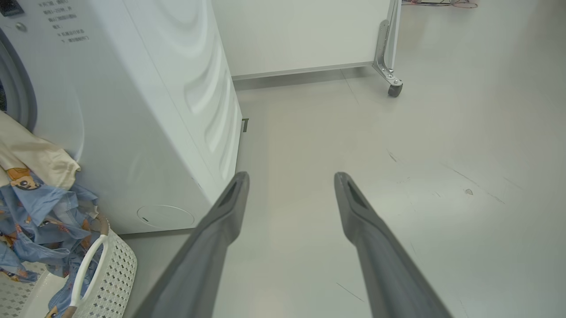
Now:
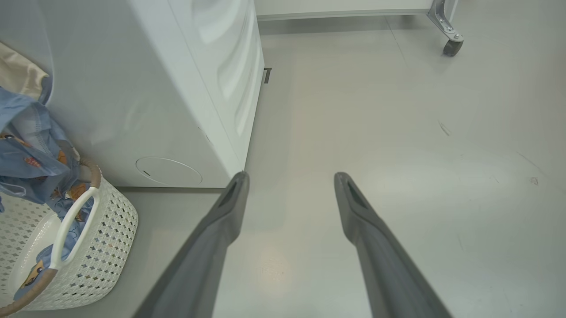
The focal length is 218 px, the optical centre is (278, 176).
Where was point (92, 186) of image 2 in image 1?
[102, 234]
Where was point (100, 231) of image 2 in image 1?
[108, 273]
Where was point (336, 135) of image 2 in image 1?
[307, 171]
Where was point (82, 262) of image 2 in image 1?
[94, 301]
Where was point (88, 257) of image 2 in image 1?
[99, 297]
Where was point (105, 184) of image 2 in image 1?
[111, 232]
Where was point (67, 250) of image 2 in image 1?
[83, 289]
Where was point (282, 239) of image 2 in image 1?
[268, 265]
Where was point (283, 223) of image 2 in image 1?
[268, 251]
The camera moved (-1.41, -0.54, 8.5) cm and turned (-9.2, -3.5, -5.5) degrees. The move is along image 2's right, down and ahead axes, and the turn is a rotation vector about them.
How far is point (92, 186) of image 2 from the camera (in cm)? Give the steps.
In image 1: (102, 234)
Lens distortion: small
With the camera's turn undone = (102, 234) rotated by (9.2, 3.5, 5.5) degrees = (124, 181)
Shift in x = 124 − 92 = 32 px
Pixels from centre = 124 − 278 = -154 px
Depth = (focal length × move right − pixels from centre × move ahead) / shift = (218 × (-1.41) − (-154) × 8.5) / 32 = (-307.38 − (-1309)) / 32 = 1001.62 / 32 = 31.3 cm
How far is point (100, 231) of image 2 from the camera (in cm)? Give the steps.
In image 1: (108, 273)
Lens distortion: small
With the camera's turn undone = (108, 273) rotated by (9.2, 3.5, 5.5) degrees = (130, 216)
Shift in x = 130 − 100 = 30 px
Pixels from centre = 130 − 278 = -148 px
Depth = (focal length × move right − pixels from centre × move ahead) / shift = (218 × (-1.41) − (-148) × 8.5) / 30 = (-307.38 − (-1258)) / 30 = 950.62 / 30 = 31.7 cm
